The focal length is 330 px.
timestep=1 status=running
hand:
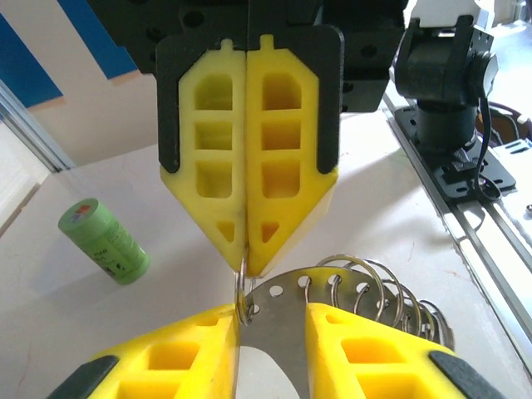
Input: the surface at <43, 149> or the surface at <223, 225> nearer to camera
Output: Pretty sure it's the surface at <223, 225>.
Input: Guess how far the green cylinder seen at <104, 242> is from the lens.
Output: 363 millimetres from the camera.
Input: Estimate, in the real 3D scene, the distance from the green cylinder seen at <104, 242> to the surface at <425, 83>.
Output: Roughly 380 millimetres in a straight line.
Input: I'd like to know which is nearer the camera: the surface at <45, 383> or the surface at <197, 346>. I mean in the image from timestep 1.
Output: That's the surface at <197, 346>.
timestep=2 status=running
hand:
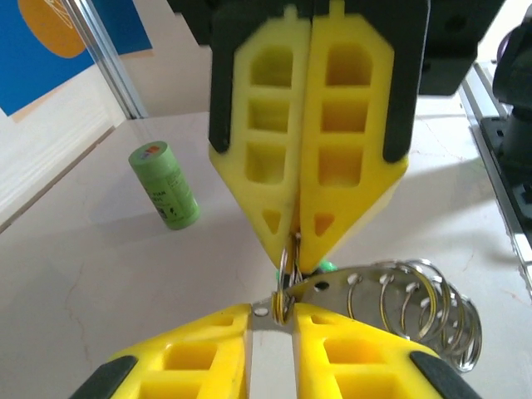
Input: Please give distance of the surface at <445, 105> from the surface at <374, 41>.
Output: approx 516 millimetres
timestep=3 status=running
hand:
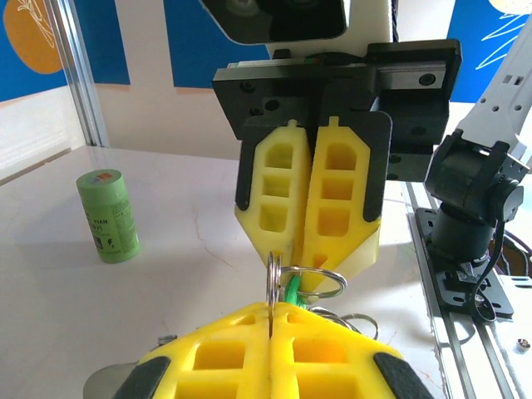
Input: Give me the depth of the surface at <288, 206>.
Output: About 119 millimetres from the camera.
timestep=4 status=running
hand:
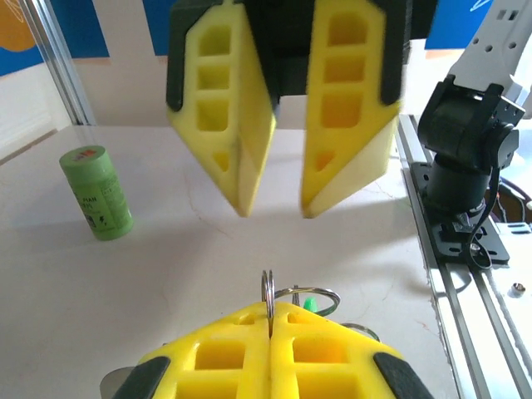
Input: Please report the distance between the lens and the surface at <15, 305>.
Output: Roughly 330 millimetres.
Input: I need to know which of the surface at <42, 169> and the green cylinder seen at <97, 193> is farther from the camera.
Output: The surface at <42, 169>, by depth.
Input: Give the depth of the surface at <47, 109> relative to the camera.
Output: About 730 millimetres.
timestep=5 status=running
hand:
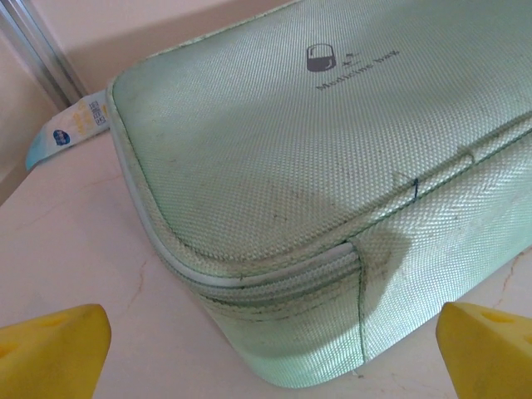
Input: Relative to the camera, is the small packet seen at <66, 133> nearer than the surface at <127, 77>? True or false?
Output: False.
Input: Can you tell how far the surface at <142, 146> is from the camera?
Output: Depth: 148 millimetres.
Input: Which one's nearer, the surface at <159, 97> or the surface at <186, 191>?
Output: Pretty sure it's the surface at <186, 191>.
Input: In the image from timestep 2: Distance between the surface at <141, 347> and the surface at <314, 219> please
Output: Roughly 49 millimetres.
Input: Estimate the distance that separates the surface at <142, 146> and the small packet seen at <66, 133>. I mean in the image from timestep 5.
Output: Straight line: 285 millimetres.
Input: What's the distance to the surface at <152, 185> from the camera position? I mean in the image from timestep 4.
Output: 502 millimetres from the camera.
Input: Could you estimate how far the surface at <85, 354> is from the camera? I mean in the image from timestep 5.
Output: It's roughly 85 millimetres from the lens.
